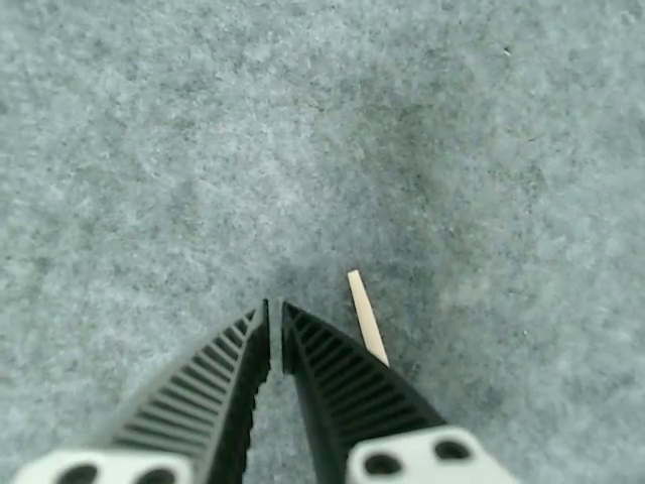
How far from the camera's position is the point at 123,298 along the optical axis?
16.7 centimetres

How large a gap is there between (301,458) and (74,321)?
3.72 inches

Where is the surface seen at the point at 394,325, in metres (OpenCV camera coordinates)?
(0.031, 0.033, 0.172)

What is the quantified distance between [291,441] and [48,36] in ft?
0.565

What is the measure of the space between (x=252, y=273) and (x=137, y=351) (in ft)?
0.161

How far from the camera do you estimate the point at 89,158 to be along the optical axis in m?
0.170

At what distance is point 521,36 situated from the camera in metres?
0.172

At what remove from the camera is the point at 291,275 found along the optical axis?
0.172m

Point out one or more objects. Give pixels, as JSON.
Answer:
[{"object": "loose chopstick", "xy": [365, 315]}]

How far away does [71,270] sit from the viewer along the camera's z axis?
6.59 inches

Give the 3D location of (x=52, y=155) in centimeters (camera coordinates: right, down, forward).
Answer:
(-9.5, -2.9, 17.0)

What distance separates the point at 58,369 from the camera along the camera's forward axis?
0.541 ft

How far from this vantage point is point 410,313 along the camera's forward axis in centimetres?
17.2

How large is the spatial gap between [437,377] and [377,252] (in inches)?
2.03

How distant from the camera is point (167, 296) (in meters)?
0.168
